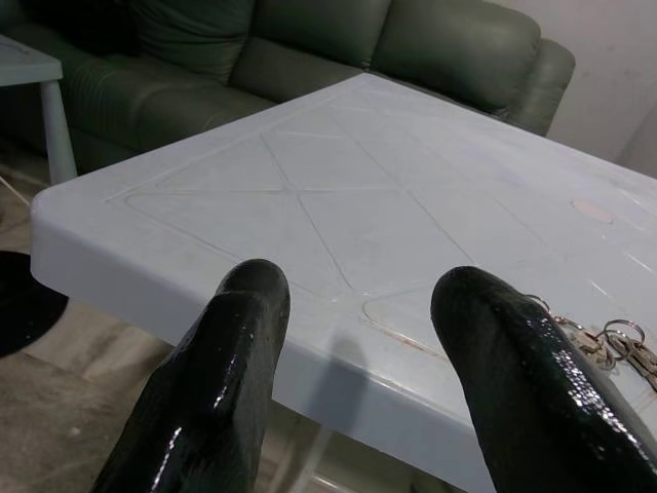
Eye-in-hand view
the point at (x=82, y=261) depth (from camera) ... 19.6 cm.
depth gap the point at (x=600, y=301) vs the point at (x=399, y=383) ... 12.0 cm.
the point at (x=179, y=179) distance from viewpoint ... 26.8 cm.
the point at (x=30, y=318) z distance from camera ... 94.0 cm.
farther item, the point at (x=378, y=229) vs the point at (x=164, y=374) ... The point at (x=378, y=229).
